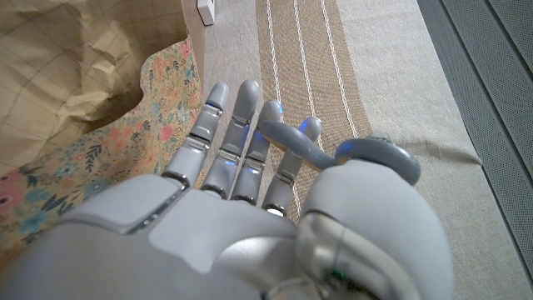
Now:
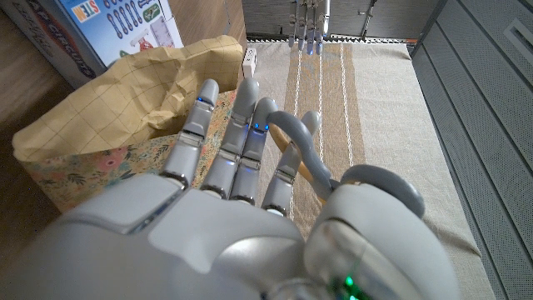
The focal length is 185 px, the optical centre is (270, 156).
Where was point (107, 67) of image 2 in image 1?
out of view
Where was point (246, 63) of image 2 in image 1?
[201, 4]
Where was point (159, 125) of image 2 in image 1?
[90, 115]
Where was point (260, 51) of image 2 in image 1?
out of view
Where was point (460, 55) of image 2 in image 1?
out of view
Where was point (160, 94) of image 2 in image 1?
[70, 69]
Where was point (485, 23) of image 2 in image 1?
out of view
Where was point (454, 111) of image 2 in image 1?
[445, 13]
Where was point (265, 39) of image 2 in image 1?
out of view
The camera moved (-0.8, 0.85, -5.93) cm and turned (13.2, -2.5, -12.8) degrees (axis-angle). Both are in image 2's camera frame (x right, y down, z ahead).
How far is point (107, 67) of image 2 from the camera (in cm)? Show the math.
Match in image 1: out of view, so can't triangulate
Estimated depth ≈ 20.1 cm
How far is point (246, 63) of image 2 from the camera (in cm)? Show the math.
Match in image 1: (201, 4)
Lens distortion: small, but non-square pixels can throw off triangulation
Estimated depth ≈ 89.8 cm
